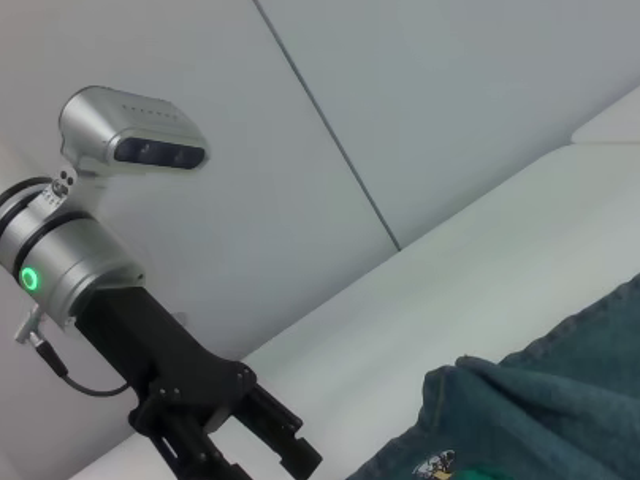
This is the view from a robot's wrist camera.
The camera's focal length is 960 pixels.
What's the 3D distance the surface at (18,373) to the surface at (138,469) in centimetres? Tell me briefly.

roughly 15.2 centimetres

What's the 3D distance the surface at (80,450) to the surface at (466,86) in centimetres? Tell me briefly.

roughly 49.3 centimetres

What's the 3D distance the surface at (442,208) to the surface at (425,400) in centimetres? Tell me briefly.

roughly 38.2 centimetres

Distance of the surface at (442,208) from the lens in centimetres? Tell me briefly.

Roughly 94.0 centimetres.

